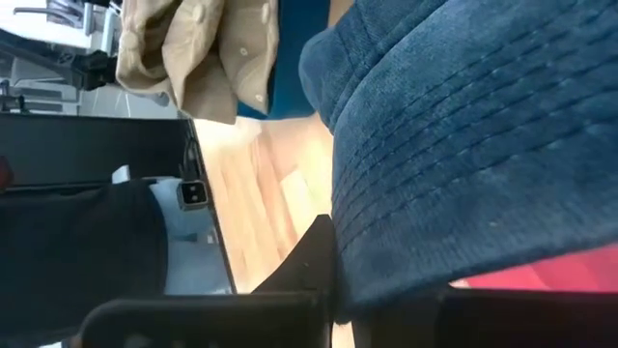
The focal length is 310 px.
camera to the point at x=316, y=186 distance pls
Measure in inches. around 14.4in
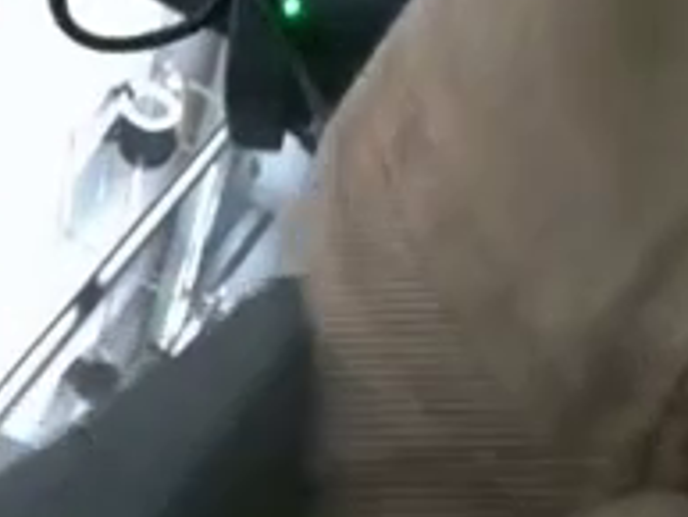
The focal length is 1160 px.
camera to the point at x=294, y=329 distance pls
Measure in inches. around 3.6in
